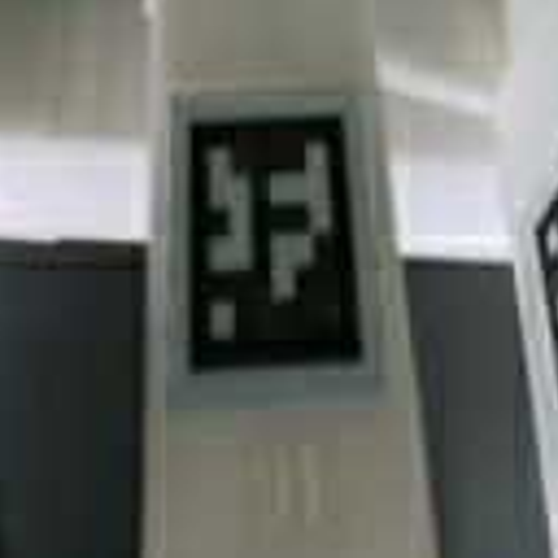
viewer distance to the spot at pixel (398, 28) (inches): 5.3
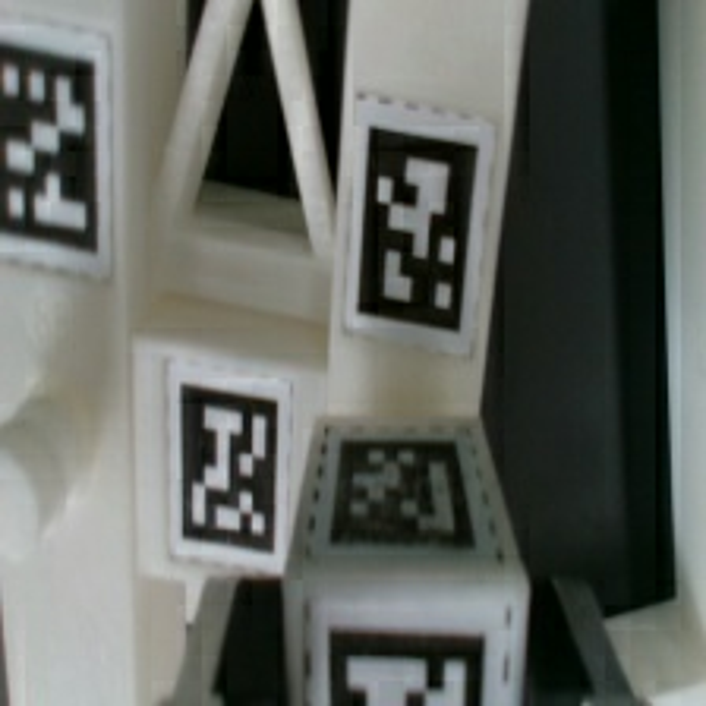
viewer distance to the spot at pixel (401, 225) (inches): 3.8
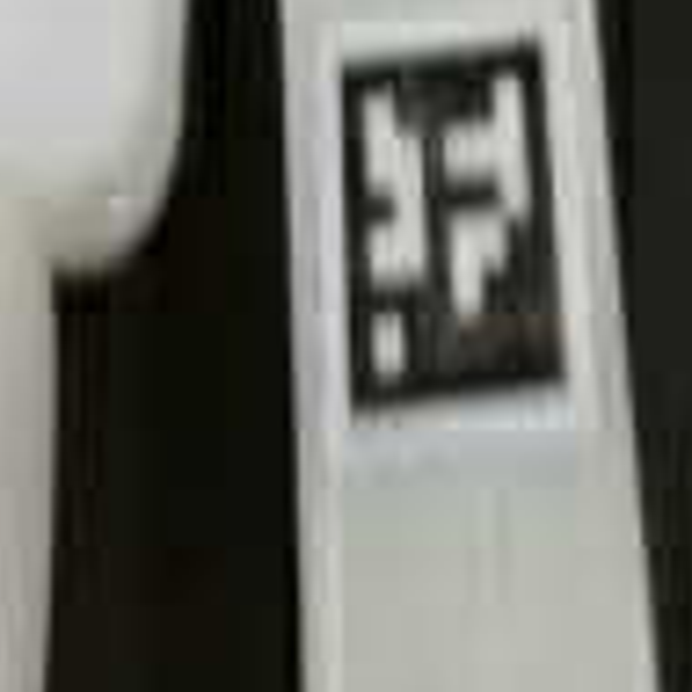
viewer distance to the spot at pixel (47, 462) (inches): 5.1
